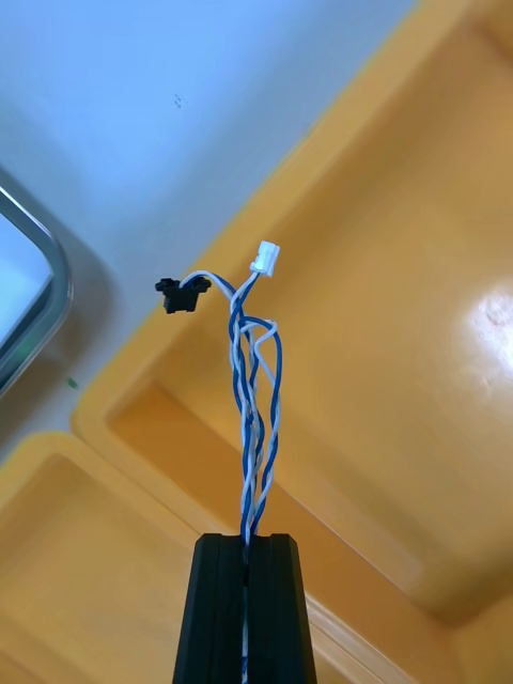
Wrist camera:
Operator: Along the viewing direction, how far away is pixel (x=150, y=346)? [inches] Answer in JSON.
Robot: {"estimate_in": 8.2}
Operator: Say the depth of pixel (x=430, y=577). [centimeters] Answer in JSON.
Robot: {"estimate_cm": 30.6}
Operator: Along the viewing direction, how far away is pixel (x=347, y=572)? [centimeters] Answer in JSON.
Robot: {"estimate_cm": 28.1}
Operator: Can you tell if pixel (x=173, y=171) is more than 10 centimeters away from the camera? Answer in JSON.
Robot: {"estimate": true}
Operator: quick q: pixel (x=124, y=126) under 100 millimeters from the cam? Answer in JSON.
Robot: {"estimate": false}
